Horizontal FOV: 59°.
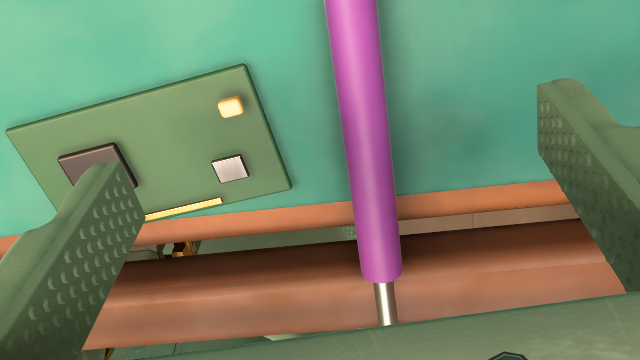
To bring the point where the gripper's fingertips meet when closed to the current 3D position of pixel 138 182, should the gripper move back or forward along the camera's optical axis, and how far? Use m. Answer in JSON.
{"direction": "forward", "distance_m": 0.061}

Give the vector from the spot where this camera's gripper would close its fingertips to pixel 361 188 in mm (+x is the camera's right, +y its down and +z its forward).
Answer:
(13, 10, 42)

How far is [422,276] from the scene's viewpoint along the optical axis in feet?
0.73

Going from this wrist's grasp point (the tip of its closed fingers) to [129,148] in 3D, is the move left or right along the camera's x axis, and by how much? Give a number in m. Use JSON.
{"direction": "left", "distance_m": 0.071}

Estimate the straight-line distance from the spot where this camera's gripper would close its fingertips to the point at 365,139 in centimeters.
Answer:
3.5

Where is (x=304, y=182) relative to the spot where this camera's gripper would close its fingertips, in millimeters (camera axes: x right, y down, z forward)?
(-8, 8, 62)

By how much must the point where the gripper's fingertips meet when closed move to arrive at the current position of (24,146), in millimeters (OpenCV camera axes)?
(-110, -6, 54)

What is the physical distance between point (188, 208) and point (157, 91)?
48 millimetres

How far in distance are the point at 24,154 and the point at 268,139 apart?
0.09m

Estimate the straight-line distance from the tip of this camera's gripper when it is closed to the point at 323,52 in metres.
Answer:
0.05

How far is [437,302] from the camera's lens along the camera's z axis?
226 millimetres

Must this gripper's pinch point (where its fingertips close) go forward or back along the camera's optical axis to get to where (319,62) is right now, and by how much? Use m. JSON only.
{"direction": "forward", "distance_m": 0.036}

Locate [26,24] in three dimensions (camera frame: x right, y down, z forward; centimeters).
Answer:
(-9.7, -5.1, 18.5)

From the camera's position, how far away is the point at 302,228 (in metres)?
0.23

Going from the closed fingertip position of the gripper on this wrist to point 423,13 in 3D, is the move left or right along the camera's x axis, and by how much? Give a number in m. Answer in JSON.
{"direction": "right", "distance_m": 0.031}

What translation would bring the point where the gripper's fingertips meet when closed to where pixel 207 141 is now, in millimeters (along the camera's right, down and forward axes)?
(-42, -7, 50)

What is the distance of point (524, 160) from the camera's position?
206mm

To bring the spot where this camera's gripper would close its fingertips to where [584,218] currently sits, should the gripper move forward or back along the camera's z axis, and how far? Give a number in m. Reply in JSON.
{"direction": "back", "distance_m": 0.032}

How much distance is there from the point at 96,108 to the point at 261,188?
0.213ft

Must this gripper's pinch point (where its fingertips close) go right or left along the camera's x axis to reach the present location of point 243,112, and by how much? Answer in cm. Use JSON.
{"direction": "left", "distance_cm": 2.8}
